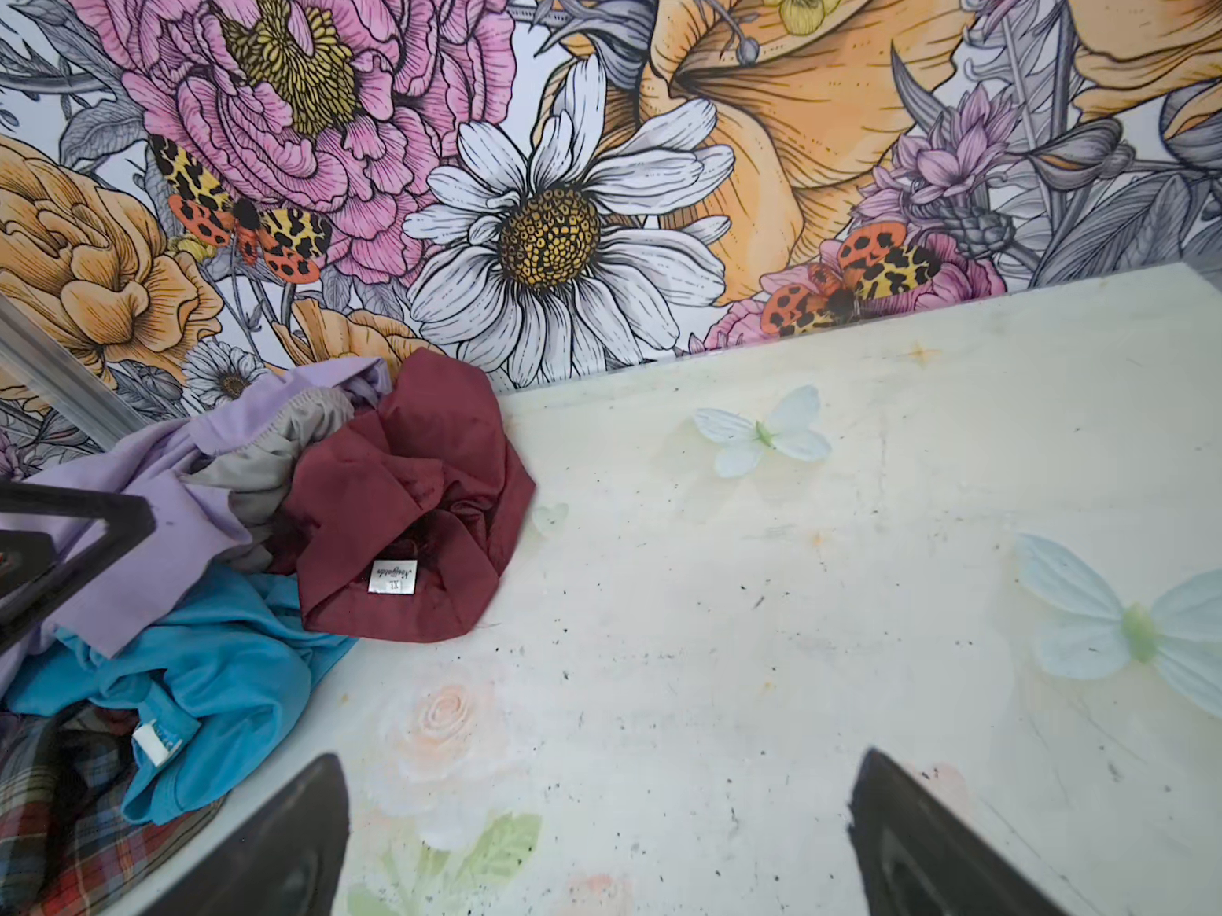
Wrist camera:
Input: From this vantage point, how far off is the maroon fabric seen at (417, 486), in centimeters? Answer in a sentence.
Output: Along the camera's viewing axis, the maroon fabric seen at (417, 486) is 39.2 centimeters out.
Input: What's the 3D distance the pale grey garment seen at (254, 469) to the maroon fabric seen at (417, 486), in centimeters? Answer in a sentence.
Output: The Euclidean distance from the pale grey garment seen at (254, 469) to the maroon fabric seen at (417, 486) measures 14.2 centimeters.
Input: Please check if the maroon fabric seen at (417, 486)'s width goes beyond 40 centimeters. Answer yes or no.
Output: no
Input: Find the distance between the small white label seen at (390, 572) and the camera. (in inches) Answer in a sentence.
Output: From where the picture was taken, the small white label seen at (390, 572) is about 15.7 inches away.
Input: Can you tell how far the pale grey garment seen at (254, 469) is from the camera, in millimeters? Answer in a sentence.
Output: The pale grey garment seen at (254, 469) sits 419 millimeters from the camera.
